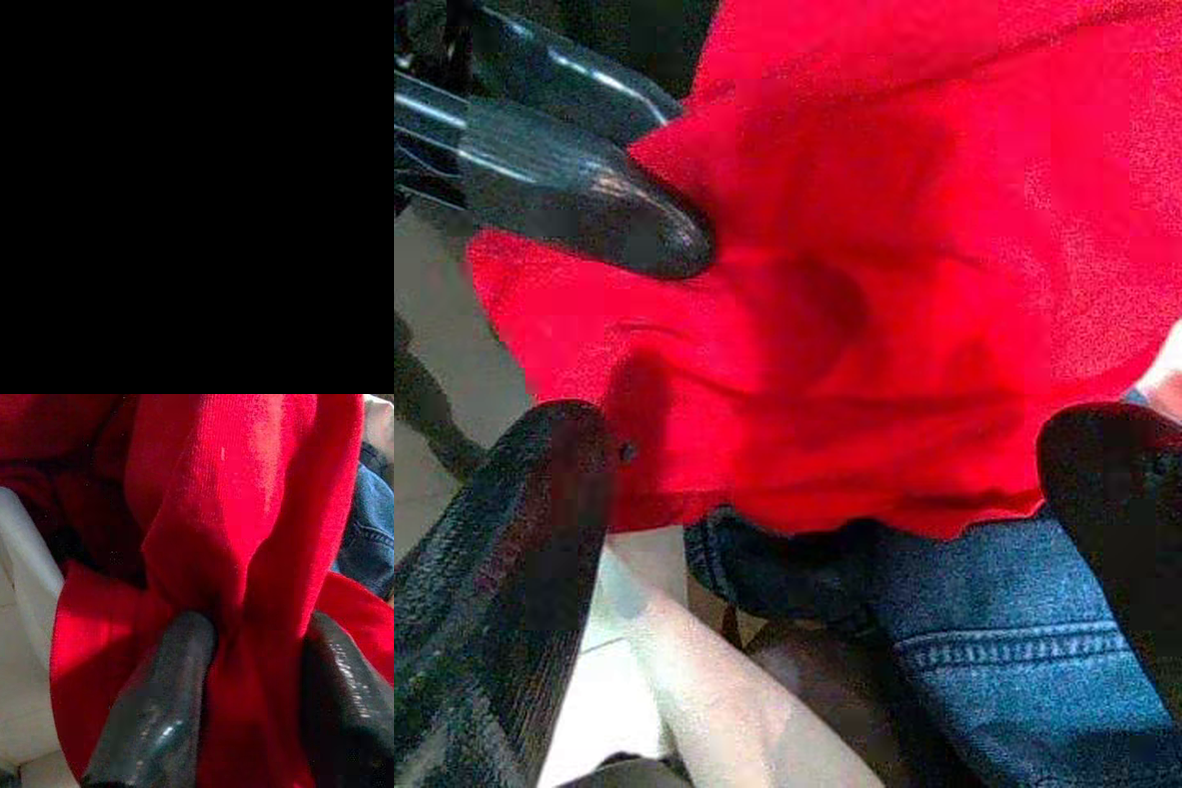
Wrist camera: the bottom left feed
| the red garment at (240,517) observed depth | 8 centimetres |
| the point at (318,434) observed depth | 8 centimetres |
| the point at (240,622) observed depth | 9 centimetres |
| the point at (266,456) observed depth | 8 centimetres |
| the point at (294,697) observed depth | 8 centimetres |
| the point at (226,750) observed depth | 8 centimetres |
